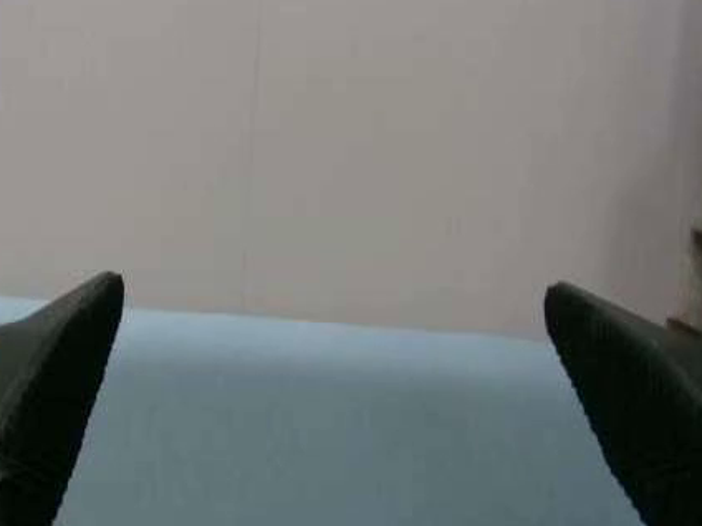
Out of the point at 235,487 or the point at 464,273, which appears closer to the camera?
the point at 235,487

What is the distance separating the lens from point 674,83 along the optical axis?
999 millimetres

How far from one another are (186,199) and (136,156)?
83 millimetres

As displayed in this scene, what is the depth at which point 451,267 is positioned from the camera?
35.19 inches

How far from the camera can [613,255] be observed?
0.984 m

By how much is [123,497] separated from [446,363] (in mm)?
439

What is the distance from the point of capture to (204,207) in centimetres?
77.3

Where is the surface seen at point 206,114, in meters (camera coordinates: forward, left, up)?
(0.768, 0.212, 0.161)

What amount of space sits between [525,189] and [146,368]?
0.641 meters

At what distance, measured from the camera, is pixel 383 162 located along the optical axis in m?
0.852

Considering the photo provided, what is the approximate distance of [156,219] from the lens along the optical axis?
2.469 feet

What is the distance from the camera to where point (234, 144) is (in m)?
0.782

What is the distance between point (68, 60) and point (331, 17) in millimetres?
380

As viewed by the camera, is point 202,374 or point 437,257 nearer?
point 202,374

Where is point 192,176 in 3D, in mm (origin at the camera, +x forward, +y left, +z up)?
(766, 232, 95)

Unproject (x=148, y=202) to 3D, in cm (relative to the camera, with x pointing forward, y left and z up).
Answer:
(74.8, 29.3, 6.6)

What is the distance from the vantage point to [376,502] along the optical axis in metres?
0.701

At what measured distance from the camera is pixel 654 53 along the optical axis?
3.227 ft

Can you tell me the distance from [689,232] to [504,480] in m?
0.543

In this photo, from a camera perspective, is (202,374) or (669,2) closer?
(202,374)

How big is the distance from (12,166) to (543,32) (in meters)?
0.824
